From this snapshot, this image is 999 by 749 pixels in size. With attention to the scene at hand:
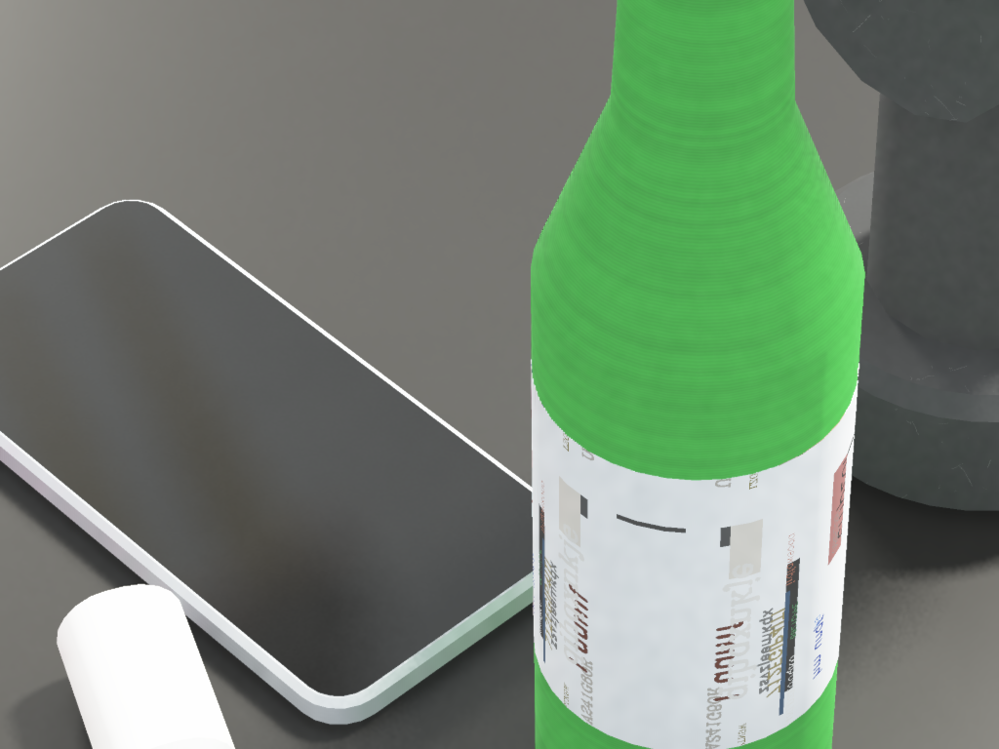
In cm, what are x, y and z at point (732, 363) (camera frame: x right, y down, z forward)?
(4.0, -0.2, 69.9)

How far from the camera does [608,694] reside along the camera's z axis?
765 millimetres

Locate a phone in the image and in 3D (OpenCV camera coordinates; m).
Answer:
(253, 464), at (-0.053, 0.020, 0.870)

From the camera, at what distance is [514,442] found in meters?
0.885

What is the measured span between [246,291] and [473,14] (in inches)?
4.69

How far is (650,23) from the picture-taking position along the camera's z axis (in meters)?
0.668

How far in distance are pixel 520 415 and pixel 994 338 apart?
109 mm

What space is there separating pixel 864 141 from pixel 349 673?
20.9cm

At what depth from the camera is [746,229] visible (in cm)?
69.0

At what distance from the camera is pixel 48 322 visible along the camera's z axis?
2.961 ft

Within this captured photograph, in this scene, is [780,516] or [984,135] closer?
[780,516]

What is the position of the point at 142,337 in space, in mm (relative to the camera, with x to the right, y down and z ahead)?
(-80, -8, 899)

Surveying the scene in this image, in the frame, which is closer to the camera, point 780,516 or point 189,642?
point 780,516

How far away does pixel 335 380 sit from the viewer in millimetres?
888

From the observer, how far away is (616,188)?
2.272ft

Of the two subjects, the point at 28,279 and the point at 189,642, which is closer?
the point at 189,642

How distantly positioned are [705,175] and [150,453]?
0.225m

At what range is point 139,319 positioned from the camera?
90.3 cm
